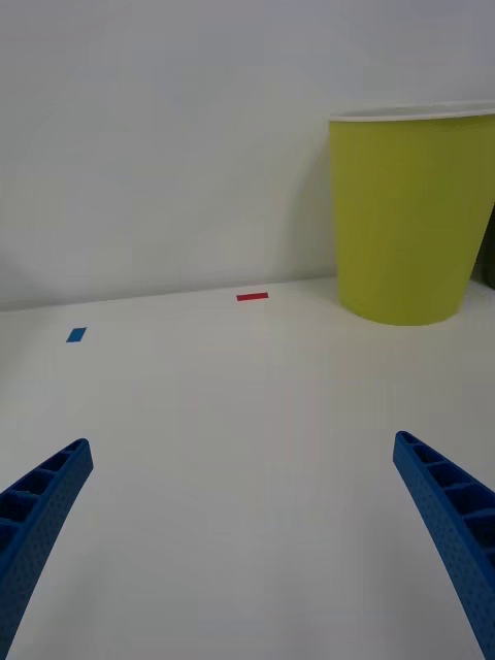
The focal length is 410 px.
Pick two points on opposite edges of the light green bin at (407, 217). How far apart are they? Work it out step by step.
Physical size: about 27.8 cm
Edge pixels: (411, 109), (417, 325)
Size in the image = sqrt((417 - 411)^2 + (325 - 109)^2) = 216 px
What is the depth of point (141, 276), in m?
0.616
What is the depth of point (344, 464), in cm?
31.8
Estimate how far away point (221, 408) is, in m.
0.386
